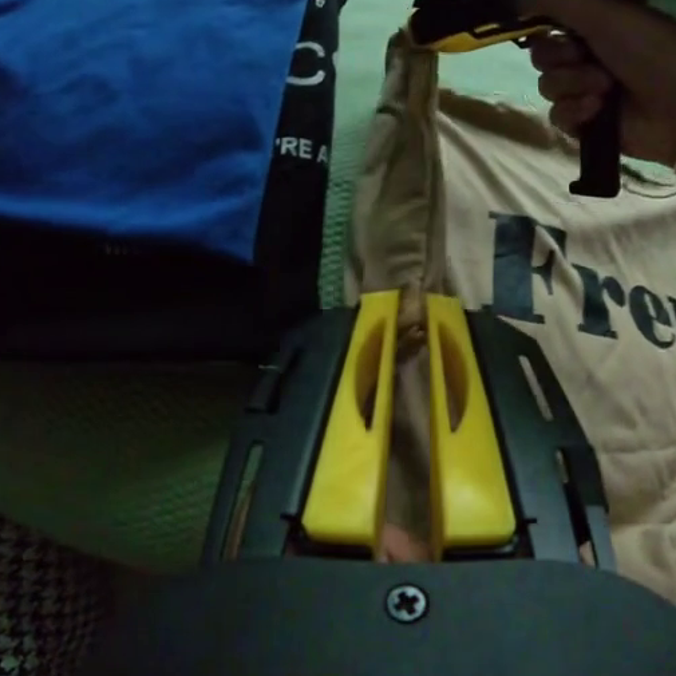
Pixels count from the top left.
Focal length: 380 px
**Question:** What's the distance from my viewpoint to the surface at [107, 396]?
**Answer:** 26.5 centimeters

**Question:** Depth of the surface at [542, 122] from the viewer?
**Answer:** 40.0 centimeters

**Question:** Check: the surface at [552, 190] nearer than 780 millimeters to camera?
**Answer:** yes

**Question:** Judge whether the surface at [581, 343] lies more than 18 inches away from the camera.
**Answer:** no

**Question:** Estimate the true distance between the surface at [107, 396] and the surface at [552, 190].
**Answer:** 49.3 centimeters

